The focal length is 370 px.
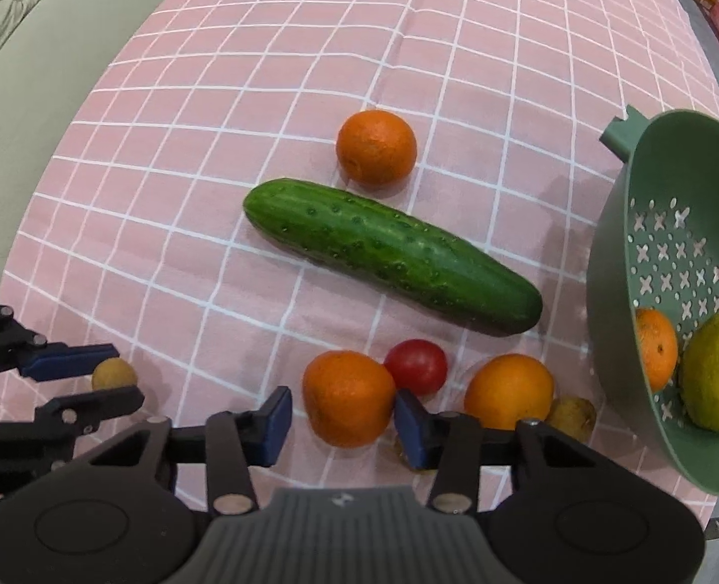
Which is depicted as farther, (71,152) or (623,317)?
(71,152)

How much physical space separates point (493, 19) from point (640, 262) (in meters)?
0.217

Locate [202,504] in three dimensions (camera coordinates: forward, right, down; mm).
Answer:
(176, -90, 122)

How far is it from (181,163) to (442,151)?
0.560ft

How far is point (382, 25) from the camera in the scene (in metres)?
0.233

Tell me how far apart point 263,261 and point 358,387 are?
9.5 centimetres

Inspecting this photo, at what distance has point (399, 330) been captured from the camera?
19.0cm

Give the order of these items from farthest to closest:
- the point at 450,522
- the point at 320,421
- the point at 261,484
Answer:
the point at 261,484
the point at 320,421
the point at 450,522

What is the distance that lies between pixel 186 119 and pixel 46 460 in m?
0.237

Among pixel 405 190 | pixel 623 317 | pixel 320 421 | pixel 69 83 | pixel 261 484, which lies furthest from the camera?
pixel 69 83

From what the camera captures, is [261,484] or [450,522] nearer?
[450,522]

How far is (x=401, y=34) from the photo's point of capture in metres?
0.230

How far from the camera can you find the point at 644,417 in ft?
0.354

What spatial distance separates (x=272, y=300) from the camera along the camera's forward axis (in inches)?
7.82

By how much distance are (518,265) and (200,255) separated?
18.2 cm

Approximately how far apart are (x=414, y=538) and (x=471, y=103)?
240 millimetres

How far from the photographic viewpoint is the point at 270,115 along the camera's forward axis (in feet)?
0.734

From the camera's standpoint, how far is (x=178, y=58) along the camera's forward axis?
250 millimetres

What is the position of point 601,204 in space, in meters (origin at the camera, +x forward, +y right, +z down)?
(0.194, 0.152, -0.056)

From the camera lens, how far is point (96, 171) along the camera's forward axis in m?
0.234

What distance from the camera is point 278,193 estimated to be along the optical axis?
0.173m

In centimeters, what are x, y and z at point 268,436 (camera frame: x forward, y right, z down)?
(9.2, -2.4, 3.9)

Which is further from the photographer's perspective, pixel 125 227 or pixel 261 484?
pixel 125 227
